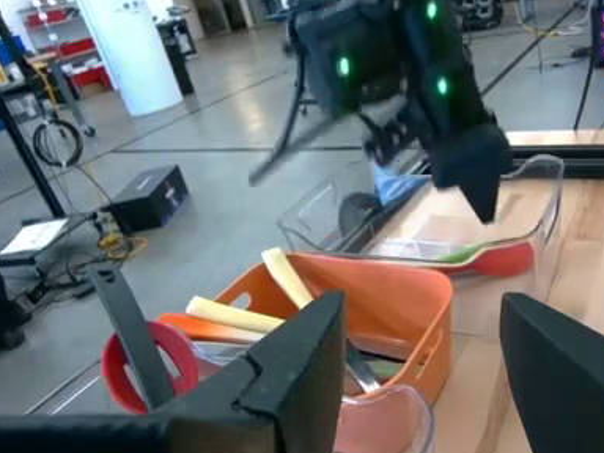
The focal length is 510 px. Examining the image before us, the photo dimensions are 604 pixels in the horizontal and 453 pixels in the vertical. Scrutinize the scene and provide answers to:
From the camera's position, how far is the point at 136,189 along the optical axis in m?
3.289

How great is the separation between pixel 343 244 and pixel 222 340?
0.780 feet

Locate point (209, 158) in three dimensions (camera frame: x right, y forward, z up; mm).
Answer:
(-708, 4184, 542)

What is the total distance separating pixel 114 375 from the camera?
373mm

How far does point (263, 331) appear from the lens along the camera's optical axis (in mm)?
430

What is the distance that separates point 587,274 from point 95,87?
6638mm

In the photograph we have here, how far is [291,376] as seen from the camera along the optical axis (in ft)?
0.228

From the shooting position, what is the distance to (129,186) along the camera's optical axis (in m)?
3.375

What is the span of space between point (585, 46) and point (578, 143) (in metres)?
4.248

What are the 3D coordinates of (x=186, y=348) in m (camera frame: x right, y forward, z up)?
(-0.081, 0.381, -0.087)

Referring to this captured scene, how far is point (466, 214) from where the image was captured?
62.9 centimetres

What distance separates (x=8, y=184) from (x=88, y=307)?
8.744 feet

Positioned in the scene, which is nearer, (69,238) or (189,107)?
(69,238)

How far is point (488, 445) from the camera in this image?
33.7 cm

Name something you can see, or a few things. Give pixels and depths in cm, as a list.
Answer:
- orange bin (398,296): 43.2 cm

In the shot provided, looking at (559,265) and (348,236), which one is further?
(348,236)

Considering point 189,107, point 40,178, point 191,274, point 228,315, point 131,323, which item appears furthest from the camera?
point 189,107

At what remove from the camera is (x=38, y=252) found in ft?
9.839
